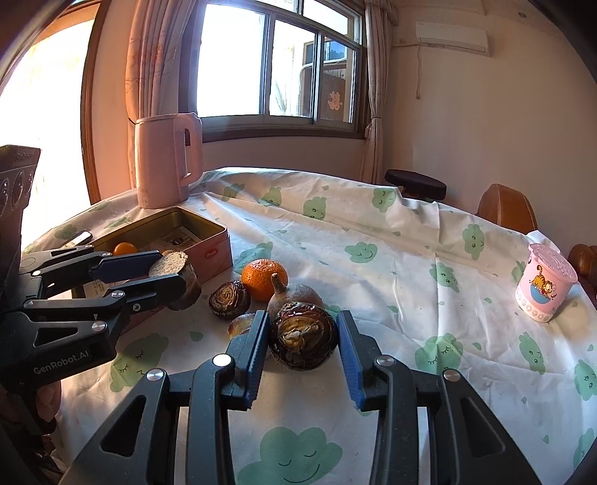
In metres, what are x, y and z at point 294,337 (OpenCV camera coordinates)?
(-0.003, 0.038, 0.103)

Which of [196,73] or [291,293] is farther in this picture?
[196,73]

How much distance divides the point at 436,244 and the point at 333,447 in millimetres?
321

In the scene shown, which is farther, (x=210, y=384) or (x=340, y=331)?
(x=340, y=331)

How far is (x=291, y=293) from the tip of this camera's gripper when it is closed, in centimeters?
4.7

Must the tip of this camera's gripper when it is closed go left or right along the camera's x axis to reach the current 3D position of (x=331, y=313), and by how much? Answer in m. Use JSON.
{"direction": "right", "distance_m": 0.028}

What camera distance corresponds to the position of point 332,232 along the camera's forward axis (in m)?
0.36

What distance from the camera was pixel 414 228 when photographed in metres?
0.33

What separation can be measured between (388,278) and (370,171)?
2186 mm

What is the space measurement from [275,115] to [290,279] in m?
1.53

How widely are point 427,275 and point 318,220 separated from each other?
7.69 inches

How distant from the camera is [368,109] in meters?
1.89

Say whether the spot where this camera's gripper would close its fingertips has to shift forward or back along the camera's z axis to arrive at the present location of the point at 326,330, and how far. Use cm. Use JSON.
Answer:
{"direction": "back", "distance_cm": 2.3}

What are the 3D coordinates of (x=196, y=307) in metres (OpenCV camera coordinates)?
(-0.105, 0.050, 0.209)

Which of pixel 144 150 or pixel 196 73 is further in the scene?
pixel 196 73

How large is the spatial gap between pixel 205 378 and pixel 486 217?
1.66m

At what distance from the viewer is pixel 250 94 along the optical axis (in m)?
1.22

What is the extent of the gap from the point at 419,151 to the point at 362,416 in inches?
100.24

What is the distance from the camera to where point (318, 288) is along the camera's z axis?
9.51 inches

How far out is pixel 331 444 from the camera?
0.360 feet

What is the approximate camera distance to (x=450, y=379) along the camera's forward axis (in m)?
0.06

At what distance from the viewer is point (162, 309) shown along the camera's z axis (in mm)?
201

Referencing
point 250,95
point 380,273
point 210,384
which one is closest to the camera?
point 210,384

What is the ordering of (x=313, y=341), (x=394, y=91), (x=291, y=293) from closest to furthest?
(x=313, y=341), (x=291, y=293), (x=394, y=91)

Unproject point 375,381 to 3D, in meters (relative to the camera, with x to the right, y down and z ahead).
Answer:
(0.026, 0.044, 0.070)

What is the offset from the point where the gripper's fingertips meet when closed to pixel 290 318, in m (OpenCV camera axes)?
(-0.006, -0.006, -0.018)

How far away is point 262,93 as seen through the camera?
124.4cm
